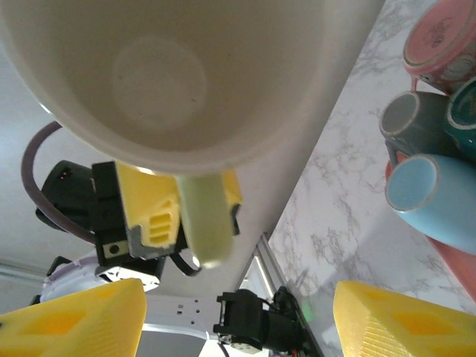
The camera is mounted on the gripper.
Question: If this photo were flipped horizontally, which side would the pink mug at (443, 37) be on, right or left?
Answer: left

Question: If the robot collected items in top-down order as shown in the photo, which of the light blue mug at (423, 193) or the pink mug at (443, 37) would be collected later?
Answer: the light blue mug

